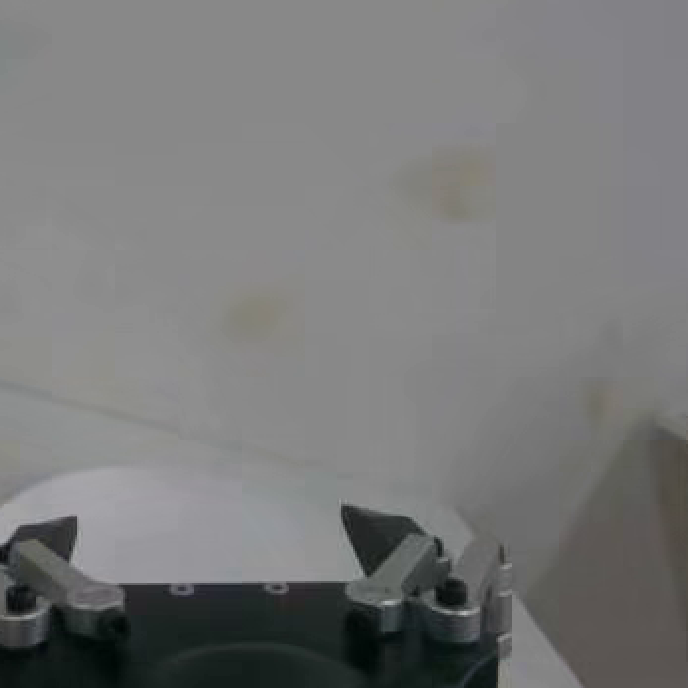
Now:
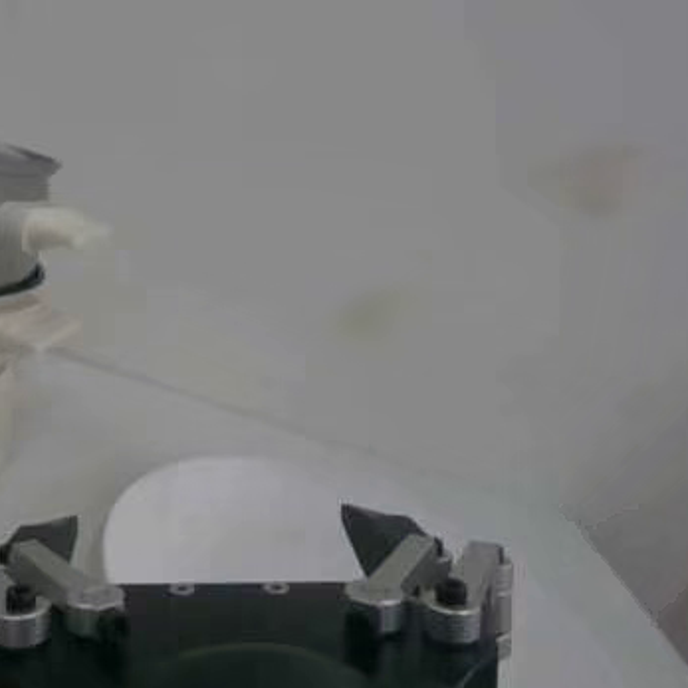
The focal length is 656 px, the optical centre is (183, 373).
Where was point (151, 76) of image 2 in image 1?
[27, 84]
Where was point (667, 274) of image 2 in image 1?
[518, 274]
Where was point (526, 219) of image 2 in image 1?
[392, 224]
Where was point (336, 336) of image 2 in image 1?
[221, 340]
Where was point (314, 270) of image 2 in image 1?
[197, 277]
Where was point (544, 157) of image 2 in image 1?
[405, 166]
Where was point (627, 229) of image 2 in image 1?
[482, 232]
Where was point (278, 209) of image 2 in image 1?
[160, 217]
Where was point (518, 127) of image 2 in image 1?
[381, 138]
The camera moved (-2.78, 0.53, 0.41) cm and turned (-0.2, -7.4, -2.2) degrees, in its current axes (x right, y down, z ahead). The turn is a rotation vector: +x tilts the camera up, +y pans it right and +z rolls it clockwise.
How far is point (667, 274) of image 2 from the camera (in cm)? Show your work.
In image 1: (518, 274)
Lens distortion: too large to triangulate
Depth ≈ 59.2 cm
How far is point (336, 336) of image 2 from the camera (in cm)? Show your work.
In image 1: (221, 340)
Lens distortion: small
With the camera's turn undone = (221, 340) rotated by (0.2, 7.4, 2.2) degrees = (308, 340)
Parallax in x = 308 - 336 = -28 px
Pixels from centre = 308 - 183 = 125 px
Depth = (focal length · move right - pixels from centre · move ahead) / parallax = (656 · (-2.78) - 125 · 0.41) / (-28) = (-1823.68 - 51.25) / (-28) = -1874.93 / (-28) = 67.0 cm
